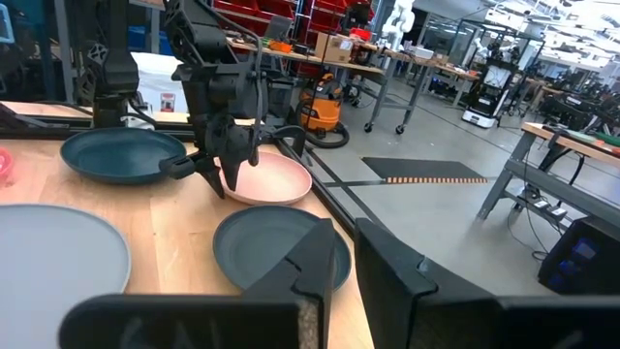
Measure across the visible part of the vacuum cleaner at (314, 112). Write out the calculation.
Physical span ≈ 45.7 cm
Endpoints: (296, 115), (339, 110)
Span in pixels = sqrt((339 - 296)^2 + (115 - 110)^2) = 43 px
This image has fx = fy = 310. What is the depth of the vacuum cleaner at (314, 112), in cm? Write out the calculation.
Distance from the camera = focal length * physical span / span in pixels = 310 * 45.7 / 43 = 329.5 cm
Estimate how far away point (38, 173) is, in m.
0.477
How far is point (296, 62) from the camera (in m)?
3.426
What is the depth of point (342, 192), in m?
2.378
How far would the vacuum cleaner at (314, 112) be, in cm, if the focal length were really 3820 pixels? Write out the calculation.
Distance from the camera = focal length * physical span / span in pixels = 3820 * 45.7 / 43 = 4059.9 cm
